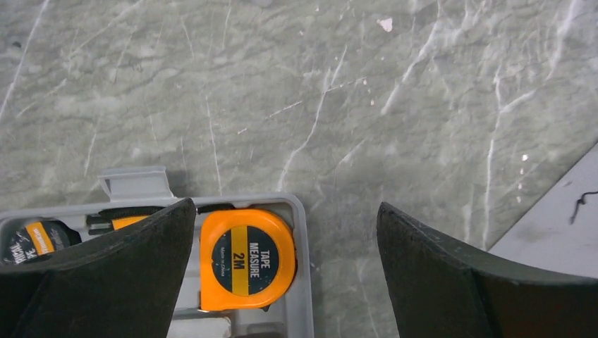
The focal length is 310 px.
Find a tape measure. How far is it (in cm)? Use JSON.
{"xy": [247, 263], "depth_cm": 18.0}
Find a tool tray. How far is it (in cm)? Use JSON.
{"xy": [135, 186], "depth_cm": 18.6}
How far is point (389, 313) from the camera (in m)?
0.20
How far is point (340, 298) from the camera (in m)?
0.20
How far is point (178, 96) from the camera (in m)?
0.22
